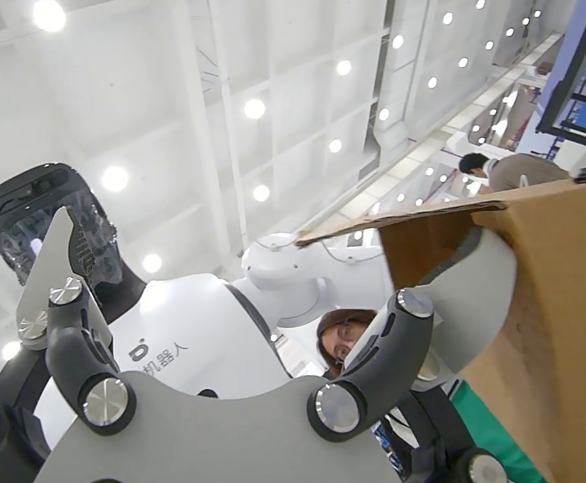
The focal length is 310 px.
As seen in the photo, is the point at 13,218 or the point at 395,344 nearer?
the point at 395,344

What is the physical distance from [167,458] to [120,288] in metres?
0.435

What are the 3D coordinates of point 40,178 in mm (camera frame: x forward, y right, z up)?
(369, -353, 80)

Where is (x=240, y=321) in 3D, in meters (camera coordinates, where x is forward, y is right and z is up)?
(0.361, -0.064, -0.093)

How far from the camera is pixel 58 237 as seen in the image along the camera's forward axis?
0.092 m

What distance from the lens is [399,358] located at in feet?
0.241

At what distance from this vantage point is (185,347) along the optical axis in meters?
0.317

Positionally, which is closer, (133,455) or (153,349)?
(133,455)

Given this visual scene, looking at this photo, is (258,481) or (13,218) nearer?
(258,481)

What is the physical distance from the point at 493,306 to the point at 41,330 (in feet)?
0.366

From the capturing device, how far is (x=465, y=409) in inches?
34.81

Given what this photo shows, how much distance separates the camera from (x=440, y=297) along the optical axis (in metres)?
0.083

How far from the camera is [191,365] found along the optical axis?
12.21 inches

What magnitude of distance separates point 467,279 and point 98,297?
0.458 metres

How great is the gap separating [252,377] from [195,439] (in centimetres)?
29.7

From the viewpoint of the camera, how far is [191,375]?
1.006ft

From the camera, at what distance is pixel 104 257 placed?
40.9 cm

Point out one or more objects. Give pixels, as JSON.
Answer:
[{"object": "carton", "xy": [582, 312]}]
